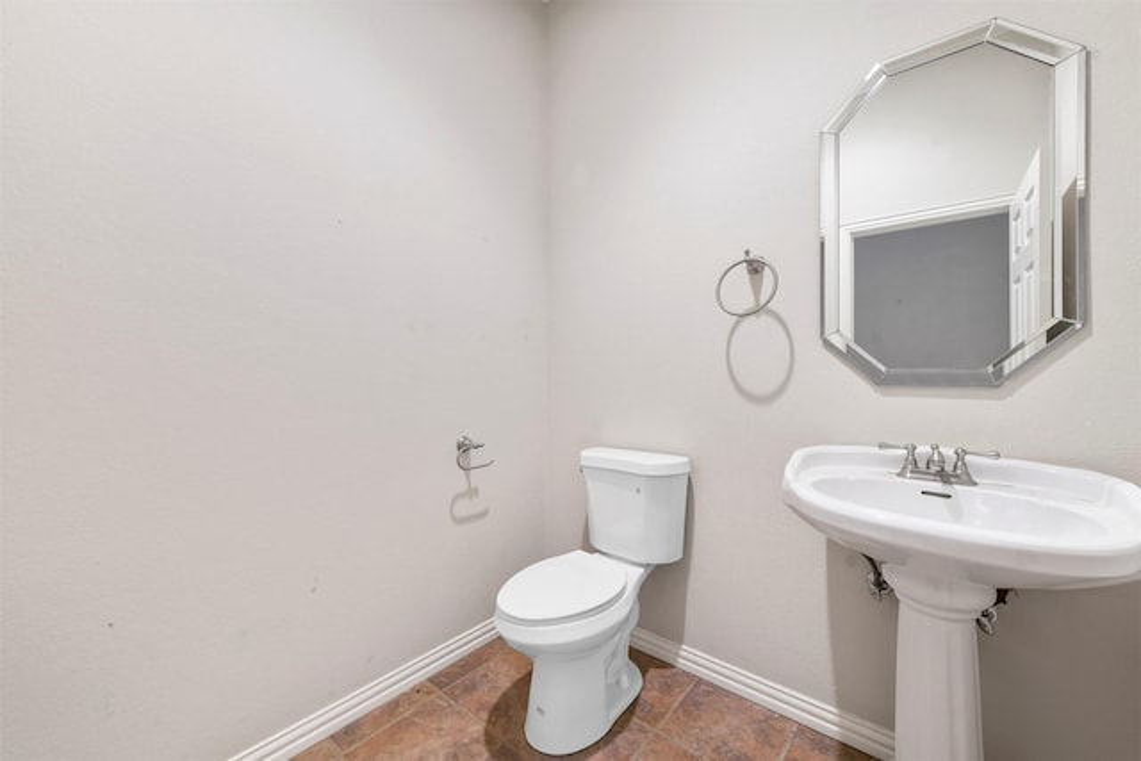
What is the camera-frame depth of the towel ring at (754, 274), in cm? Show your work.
Edges: (765, 259), (727, 316)
True span across the view: about 21.0 cm
Span in pixels = sqrt((765 - 727)^2 + (316 - 259)^2) = 69 px
Focal length: about 440 px
Depth = focal length * true span / span in pixels = 440 * 21.0 / 69 = 133.9 cm
